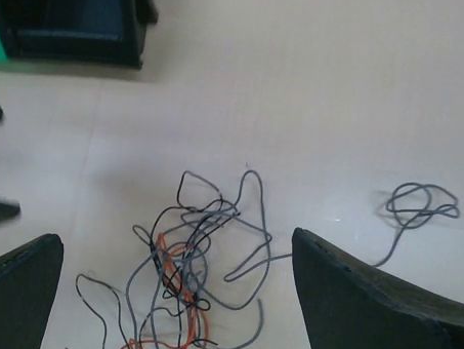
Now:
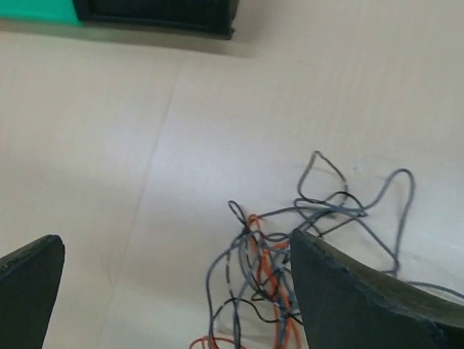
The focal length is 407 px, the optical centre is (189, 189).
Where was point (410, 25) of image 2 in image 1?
[277, 54]
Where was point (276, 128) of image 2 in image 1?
[184, 140]
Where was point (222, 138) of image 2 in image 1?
[141, 151]
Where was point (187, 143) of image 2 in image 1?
[112, 157]
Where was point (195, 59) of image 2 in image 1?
[112, 86]
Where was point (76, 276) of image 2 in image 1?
hidden
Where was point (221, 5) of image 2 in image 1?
[130, 43]
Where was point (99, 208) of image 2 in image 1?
[38, 221]
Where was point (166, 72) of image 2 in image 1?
[88, 99]
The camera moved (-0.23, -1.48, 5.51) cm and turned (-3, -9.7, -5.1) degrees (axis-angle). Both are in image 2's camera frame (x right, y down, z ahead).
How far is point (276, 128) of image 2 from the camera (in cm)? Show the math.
Same point in image 1: (184, 140)
Lens distortion: small
With the camera's turn undone = (184, 140) rotated by (3, 9.7, 5.1) degrees = (259, 120)
Shift in x = 259 - 276 = -17 px
Pixels from centre = 259 - 189 = 70 px
Depth = (focal length · move right - pixels from centre · move ahead) / shift = (407 · (-0.23) - 70 · 5.51) / (-17) = (-93.61 - 385.7) / (-17) = -479.31 / (-17) = 28.2 cm
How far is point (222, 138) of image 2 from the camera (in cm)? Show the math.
Same point in image 1: (141, 151)
Lens distortion: small
With the camera's turn undone = (141, 151) rotated by (3, 9.7, 5.1) degrees = (215, 129)
Shift in y = 129 - 138 = -9 px, too small to triangulate
Depth by eye ≈ 28.5 cm
